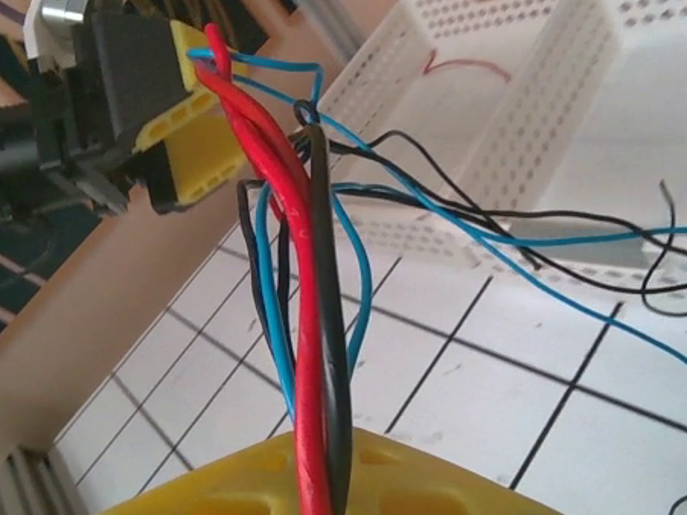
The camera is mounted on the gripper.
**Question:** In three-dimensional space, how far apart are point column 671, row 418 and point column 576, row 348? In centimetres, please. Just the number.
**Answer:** 6.9

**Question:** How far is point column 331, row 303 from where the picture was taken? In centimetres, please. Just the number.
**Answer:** 7.0

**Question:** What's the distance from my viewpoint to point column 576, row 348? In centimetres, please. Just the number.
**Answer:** 38.5

